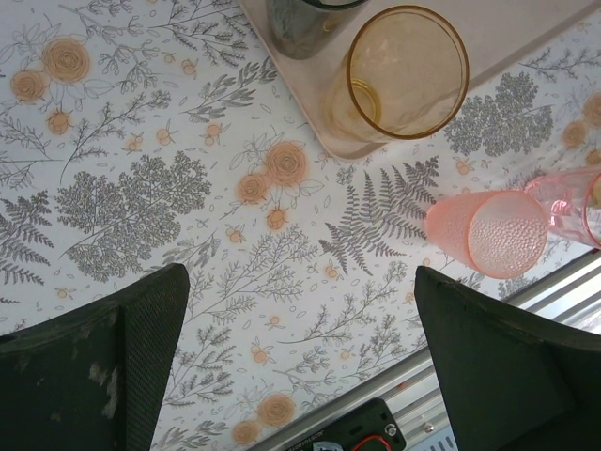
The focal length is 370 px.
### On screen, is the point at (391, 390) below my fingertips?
yes

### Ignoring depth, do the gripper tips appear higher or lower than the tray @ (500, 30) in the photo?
lower

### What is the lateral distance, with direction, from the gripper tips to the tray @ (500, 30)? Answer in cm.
20.9 centimeters right

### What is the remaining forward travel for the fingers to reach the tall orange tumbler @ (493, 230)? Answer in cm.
around 11.9 centimeters

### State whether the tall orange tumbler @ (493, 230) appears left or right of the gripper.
right

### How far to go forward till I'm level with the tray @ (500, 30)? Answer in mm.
around 327 millimeters

